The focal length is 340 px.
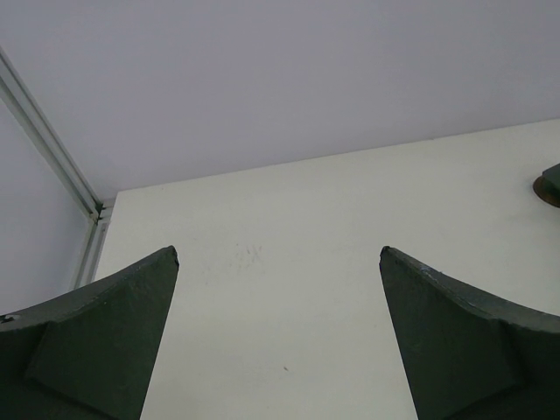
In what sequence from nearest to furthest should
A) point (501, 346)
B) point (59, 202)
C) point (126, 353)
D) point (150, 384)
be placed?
point (501, 346)
point (126, 353)
point (150, 384)
point (59, 202)

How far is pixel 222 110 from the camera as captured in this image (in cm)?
63.5

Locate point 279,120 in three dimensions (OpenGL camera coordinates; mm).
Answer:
(-4, 185, -668)

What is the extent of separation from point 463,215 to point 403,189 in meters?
0.113

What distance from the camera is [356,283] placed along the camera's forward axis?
1.691ft

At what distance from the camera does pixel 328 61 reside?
1.974ft

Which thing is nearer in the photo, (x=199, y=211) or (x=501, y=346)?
(x=501, y=346)

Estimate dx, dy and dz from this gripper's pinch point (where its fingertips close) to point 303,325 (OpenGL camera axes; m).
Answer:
(0.031, -0.135, -0.327)

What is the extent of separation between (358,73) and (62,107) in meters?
0.524

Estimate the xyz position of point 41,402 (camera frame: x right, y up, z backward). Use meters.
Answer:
(-0.049, -0.038, -0.069)

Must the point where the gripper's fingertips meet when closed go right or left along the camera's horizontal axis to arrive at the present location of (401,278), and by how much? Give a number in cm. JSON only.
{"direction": "right", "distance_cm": 4.5}

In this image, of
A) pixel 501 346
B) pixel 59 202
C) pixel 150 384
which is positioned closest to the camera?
pixel 501 346

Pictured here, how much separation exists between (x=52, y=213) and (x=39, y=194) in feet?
0.138

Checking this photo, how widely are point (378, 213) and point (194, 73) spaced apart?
1.310 feet

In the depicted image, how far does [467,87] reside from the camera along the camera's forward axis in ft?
2.232

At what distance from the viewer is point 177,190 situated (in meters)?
0.711

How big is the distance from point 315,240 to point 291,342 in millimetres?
182

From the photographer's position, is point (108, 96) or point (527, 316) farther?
point (108, 96)

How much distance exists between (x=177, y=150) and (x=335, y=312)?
0.435 m

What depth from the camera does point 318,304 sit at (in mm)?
498

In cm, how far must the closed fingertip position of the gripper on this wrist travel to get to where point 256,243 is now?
44.2

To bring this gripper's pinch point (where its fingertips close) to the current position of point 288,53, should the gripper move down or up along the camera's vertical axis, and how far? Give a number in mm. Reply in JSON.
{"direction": "up", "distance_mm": 292}

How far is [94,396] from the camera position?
84mm

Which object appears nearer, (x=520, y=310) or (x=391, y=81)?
(x=520, y=310)

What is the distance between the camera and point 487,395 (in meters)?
0.072

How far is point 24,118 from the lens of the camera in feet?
1.857

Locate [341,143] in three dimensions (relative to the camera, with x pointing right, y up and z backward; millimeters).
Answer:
(127, 154, -727)
